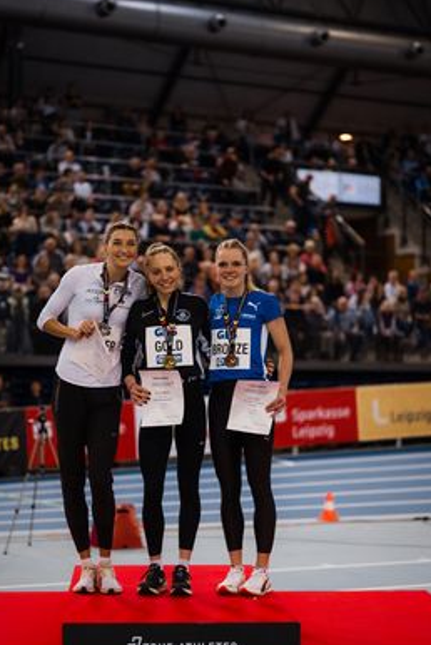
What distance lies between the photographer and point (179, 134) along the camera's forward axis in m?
26.9

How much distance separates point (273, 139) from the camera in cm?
2881

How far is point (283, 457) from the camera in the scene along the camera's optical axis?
60.1 feet

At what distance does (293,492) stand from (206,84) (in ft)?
54.5

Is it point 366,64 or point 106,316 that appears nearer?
point 106,316

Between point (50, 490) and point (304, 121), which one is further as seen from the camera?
point (304, 121)

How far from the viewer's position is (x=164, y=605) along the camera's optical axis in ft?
15.4

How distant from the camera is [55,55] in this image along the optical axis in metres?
26.5

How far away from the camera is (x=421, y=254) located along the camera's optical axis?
26709mm

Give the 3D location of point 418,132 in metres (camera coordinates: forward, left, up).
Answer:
(31.90, -6.14, 5.74)

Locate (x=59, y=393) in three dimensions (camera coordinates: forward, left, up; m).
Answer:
(5.16, 0.77, -0.35)

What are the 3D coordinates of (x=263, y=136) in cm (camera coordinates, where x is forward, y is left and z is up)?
(2897, -131, 515)

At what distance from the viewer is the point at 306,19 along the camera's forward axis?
26360 millimetres

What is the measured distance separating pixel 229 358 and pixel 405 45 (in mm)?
22772

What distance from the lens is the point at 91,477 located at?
512 centimetres

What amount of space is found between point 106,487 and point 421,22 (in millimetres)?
25792

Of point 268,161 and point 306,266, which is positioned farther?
point 268,161

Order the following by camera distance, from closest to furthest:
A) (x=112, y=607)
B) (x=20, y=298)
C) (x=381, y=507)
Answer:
(x=112, y=607) < (x=381, y=507) < (x=20, y=298)

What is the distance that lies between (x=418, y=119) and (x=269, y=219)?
9.37 m

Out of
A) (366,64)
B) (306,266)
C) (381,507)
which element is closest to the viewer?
(381,507)

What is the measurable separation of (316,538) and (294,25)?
1728 cm

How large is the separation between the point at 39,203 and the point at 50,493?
7.50 m

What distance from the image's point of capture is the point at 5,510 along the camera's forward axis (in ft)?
43.5
